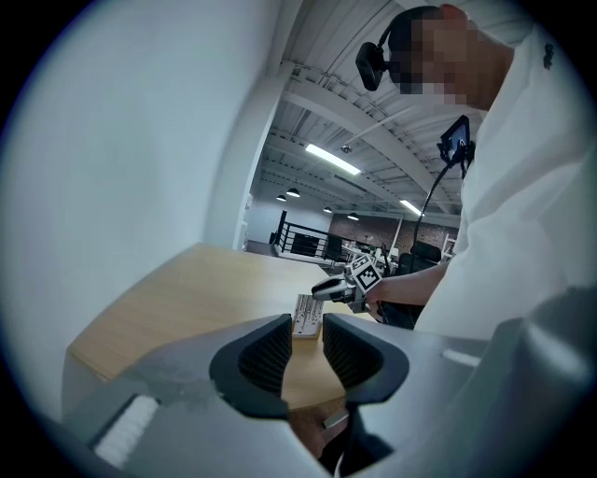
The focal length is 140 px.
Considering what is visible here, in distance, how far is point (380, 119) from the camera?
5.582ft

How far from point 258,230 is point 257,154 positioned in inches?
145.42

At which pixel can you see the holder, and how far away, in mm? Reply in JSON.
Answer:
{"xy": [306, 316], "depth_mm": 394}

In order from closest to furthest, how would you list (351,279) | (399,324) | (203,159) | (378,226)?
(351,279) < (203,159) < (399,324) < (378,226)

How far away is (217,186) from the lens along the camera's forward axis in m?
1.123

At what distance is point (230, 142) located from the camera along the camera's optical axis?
3.487 ft

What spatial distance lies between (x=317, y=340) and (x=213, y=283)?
0.470m

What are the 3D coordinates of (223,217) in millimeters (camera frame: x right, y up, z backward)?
(-723, 215, -1198)

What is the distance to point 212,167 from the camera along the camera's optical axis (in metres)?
0.859

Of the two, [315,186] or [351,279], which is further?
[315,186]

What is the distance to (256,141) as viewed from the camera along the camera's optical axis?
114.6cm

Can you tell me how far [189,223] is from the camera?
746mm

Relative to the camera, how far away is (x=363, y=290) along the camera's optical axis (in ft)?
1.234

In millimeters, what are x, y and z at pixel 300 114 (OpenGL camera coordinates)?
(-17, 2388, -2126)

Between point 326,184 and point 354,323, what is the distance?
16.552ft

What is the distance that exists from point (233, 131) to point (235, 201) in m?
0.652

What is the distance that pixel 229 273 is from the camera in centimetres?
66.5

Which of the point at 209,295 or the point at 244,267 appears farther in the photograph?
the point at 244,267
